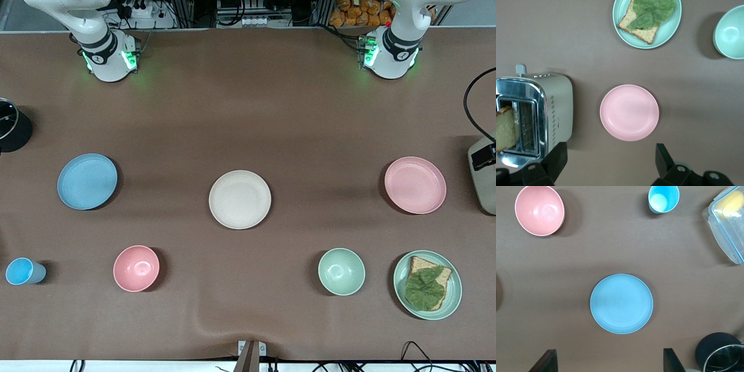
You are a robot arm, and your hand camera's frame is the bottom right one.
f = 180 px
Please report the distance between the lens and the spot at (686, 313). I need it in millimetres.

Roughly 591 millimetres.

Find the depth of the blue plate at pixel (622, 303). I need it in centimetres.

Roughly 59.3 centimetres.

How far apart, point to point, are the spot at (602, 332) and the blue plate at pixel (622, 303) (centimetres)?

Roughly 12.4 centimetres.

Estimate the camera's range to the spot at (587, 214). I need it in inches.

Roughly 21.6 inches.

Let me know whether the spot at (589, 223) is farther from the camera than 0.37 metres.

Yep.

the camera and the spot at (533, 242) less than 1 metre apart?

Yep.

